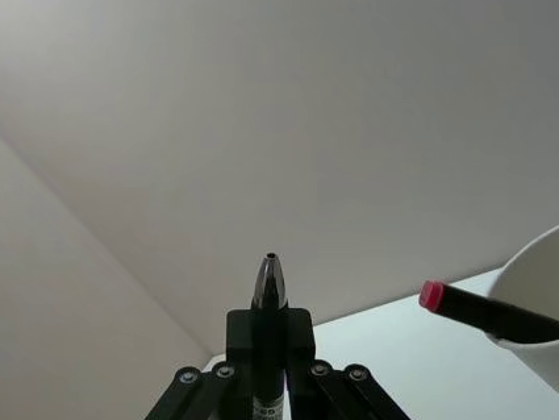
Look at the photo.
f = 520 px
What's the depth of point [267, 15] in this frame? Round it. Roughly 48cm
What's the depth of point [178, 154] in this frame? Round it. Roughly 68cm
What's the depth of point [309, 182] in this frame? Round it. Roughly 59cm
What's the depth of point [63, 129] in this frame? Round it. Roughly 80cm
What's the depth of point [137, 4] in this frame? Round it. Roughly 56cm
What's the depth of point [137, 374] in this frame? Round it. Roughly 92cm
